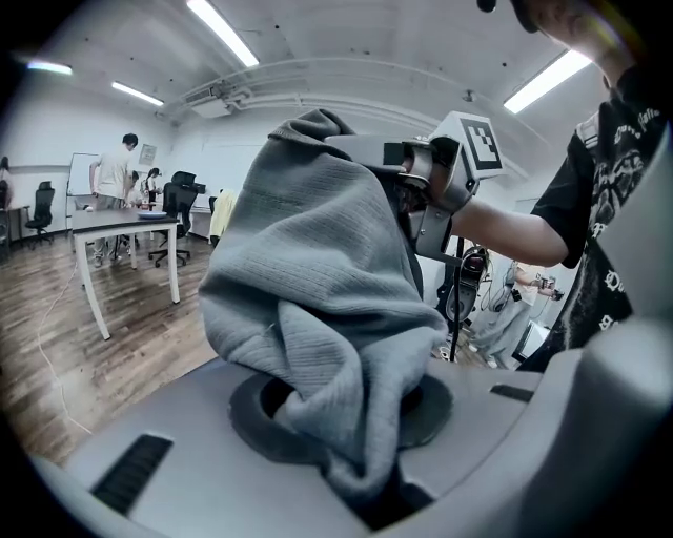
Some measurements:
Pixel x=456, y=172 is at a depth of 0.097 meters.
Pixel x=345, y=132 sits 0.123 meters from the camera.
The Euclidean distance from pixel x=461, y=170 to pixel x=345, y=132 measures 0.107 meters.
The estimated depth of pixel x=467, y=167 from the camera is 0.095 meters.
